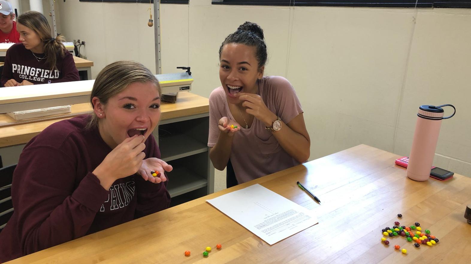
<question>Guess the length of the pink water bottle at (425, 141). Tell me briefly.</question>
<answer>close to 0.26 meters</answer>
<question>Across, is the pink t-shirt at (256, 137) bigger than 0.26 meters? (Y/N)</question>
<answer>Y</answer>
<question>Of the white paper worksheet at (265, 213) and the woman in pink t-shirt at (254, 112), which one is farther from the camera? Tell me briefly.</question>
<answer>The woman in pink t-shirt, it's more distant.</answer>
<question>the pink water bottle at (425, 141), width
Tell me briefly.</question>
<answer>About 0.08 meters across.</answer>
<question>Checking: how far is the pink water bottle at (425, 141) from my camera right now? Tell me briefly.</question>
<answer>1.61 meters from the camera.</answer>
